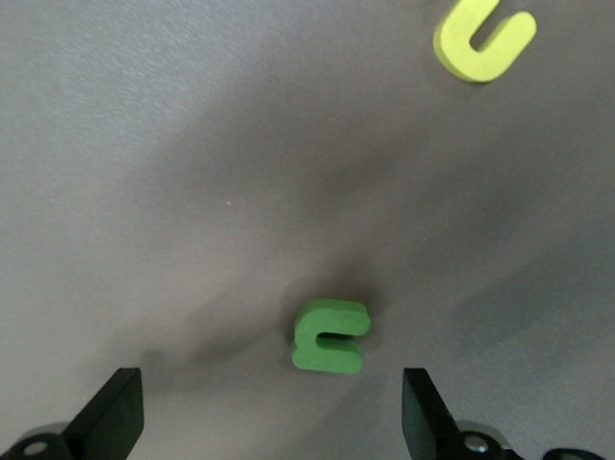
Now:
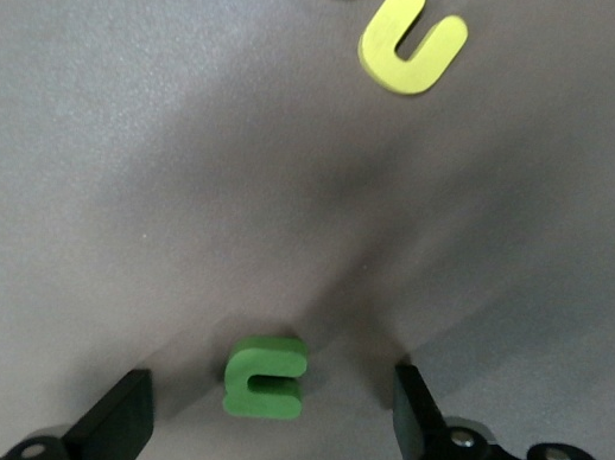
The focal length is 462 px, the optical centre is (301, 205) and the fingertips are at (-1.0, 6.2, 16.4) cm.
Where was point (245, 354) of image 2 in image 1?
[315, 313]
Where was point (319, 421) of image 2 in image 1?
[378, 376]
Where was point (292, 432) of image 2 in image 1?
[353, 385]
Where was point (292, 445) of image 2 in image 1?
[352, 398]
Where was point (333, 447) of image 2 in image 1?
[387, 401]
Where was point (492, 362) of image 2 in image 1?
[531, 331]
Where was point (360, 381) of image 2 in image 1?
[415, 341]
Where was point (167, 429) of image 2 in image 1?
[235, 382]
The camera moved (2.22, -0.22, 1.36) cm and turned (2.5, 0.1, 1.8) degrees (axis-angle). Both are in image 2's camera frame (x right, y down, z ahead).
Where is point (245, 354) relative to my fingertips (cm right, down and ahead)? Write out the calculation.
Match in image 1: (315, 313)
Lens distortion: small
With the camera's turn undone = (315, 313) rotated by (-2.5, -0.1, -1.8) degrees = (318, 334)
Shift in x = 318 − 245 = 73 px
Pixels from centre = 318 − 301 = 17 px
Depth = (focal length × move right − pixels from centre × move ahead) / shift = (462 × 2.22 − 17 × 1.36) / 73 = (1025.64 − 23.12) / 73 = 1002.52 / 73 = 13.7 cm
Right of the camera = (x − centre x) × depth / focal length = (245 − 301) × 13.7 / 462 = -1.7 cm
Down from the camera = (y − centre y) × depth / focal length = (354 − 205) × 13.7 / 462 = 4.4 cm
Offset = (right, down, depth) − fingertips = (-1.7, 4.4, 13.7) − (-1.0, 6.2, 16.4) = (-0.7, -1.8, -2.7) cm
If I closed now, would that point be between the fingertips? no
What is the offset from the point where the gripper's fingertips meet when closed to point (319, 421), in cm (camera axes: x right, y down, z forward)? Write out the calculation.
Match in image 1: (378, 376)
Lens distortion: small
With the camera's turn undone = (378, 376) rotated by (-2.5, -0.1, -1.8) degrees = (384, 397)
Shift in x = 384 − 319 = 65 px
Pixels from centre = 384 − 301 = 83 px
Depth = (focal length × move right − pixels from centre × move ahead) / shift = (462 × 2.22 − 83 × 1.36) / 65 = (1025.64 − 112.88) / 65 = 912.76 / 65 = 14.0 cm
Right of the camera = (x − centre x) × depth / focal length = (319 − 301) × 14.0 / 462 = 0.5 cm
Down from the camera = (y − centre y) × depth / focal length = (421 − 205) × 14.0 / 462 = 6.5 cm
Offset = (right, down, depth) − fingertips = (0.5, 6.5, 14.0) − (-1.0, 6.2, 16.4) = (1.5, 0.3, -2.4) cm
If I closed now, would that point be between the fingertips? yes
